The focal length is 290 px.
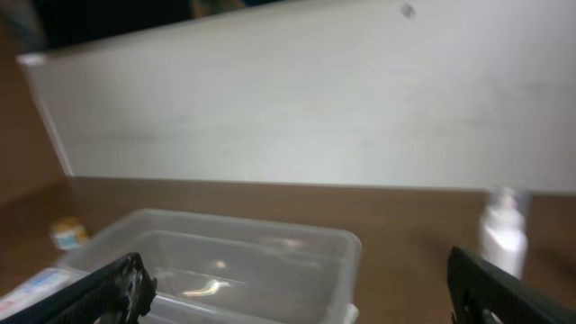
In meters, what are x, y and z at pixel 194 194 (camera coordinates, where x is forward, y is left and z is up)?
(0.704, 0.218, -0.082)

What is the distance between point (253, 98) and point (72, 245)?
1.511 feet

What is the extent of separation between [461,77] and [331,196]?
1.087 ft

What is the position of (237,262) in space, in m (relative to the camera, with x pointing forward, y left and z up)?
(0.375, 0.062, -0.130)

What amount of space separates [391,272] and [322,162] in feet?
1.085

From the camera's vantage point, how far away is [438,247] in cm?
41.0

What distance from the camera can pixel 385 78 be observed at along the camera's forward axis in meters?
0.575

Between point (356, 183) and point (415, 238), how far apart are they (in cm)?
23.5

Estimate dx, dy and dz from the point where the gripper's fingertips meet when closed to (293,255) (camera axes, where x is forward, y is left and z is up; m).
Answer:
(0.238, -0.010, -0.073)

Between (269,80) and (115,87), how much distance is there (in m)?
0.457

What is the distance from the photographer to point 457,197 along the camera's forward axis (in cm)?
55.3

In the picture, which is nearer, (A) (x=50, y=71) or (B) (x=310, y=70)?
(B) (x=310, y=70)

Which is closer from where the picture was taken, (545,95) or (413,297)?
(413,297)

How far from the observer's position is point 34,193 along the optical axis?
846mm

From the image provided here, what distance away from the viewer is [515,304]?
0.207ft

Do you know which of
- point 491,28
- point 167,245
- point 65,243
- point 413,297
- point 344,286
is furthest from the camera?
point 65,243

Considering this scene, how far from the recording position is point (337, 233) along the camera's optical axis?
302 mm

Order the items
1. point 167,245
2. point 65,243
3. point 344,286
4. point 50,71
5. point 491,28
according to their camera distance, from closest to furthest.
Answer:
point 344,286, point 167,245, point 491,28, point 65,243, point 50,71

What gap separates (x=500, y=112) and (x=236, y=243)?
523mm

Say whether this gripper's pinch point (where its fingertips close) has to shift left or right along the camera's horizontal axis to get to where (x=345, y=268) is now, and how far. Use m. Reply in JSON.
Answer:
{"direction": "right", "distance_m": 0.053}

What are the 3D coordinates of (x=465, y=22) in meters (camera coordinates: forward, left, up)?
(0.503, -0.314, 0.240)

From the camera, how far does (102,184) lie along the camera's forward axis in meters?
0.854

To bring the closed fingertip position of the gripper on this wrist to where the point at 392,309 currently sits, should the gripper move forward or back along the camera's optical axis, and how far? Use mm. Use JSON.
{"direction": "forward", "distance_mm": 230}

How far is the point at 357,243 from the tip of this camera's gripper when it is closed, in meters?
0.210

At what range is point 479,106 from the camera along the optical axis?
53.9cm

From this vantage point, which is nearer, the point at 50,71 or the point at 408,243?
the point at 408,243

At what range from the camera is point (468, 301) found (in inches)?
3.08
